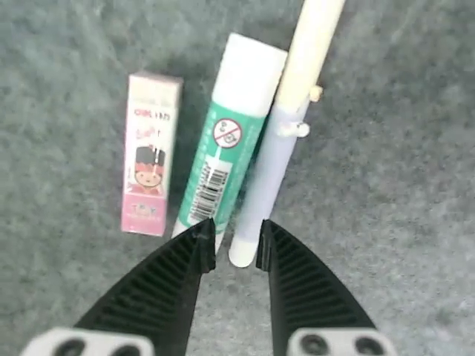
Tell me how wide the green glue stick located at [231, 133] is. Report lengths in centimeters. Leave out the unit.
2.0

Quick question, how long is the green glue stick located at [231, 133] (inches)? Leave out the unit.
2.8

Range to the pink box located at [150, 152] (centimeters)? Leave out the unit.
12.0

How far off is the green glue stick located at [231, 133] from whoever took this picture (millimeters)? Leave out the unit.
117

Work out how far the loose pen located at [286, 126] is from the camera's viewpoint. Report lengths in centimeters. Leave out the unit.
12.3

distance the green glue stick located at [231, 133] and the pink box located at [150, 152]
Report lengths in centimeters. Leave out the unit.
3.0

